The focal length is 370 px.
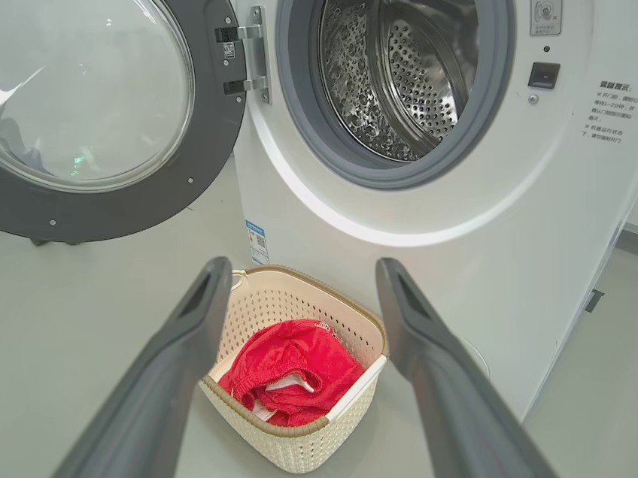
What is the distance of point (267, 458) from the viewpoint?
1.500 feet

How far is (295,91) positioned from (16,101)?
1.133ft

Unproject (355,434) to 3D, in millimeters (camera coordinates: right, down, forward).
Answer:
(49, 268, 510)

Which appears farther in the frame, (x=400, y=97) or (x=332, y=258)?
(x=332, y=258)

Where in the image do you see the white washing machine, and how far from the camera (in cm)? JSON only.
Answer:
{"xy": [409, 191], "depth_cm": 47.3}

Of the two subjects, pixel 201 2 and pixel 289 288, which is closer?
pixel 201 2

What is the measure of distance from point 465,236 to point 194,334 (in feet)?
1.296

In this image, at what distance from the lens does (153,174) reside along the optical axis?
0.504 meters

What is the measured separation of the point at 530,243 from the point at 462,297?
11.3cm

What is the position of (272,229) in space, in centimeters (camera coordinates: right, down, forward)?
(-8.9, -1.7, 69.6)

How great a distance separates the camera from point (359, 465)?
18.77 inches

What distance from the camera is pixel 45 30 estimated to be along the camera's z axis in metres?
0.371

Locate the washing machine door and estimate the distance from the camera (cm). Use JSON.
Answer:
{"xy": [41, 100], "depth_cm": 39.5}

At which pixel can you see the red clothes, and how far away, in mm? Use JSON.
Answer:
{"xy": [290, 370], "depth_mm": 476}

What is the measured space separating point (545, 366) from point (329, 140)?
38.5 centimetres

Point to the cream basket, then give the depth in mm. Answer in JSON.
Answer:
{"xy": [290, 438], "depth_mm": 379}

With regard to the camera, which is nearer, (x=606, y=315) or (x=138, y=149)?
(x=138, y=149)

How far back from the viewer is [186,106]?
49.3cm

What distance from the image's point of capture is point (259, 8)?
19.22 inches

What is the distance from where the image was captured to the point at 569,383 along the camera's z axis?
58.5 cm

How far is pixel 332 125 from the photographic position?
0.541 metres
